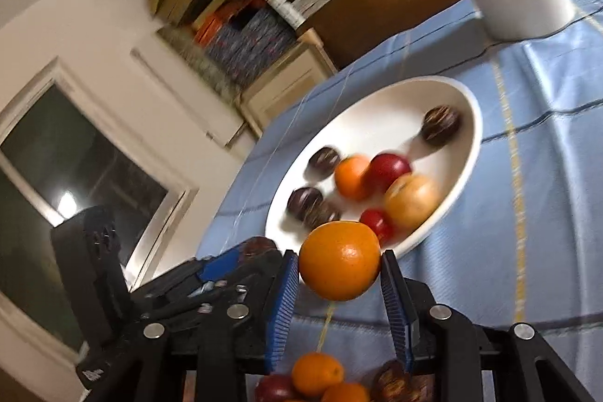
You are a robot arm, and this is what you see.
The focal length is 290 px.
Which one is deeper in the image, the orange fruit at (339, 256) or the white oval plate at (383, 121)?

white oval plate

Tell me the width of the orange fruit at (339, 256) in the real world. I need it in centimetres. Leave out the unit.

3.3

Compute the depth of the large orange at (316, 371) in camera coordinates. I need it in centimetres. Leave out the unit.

16.3

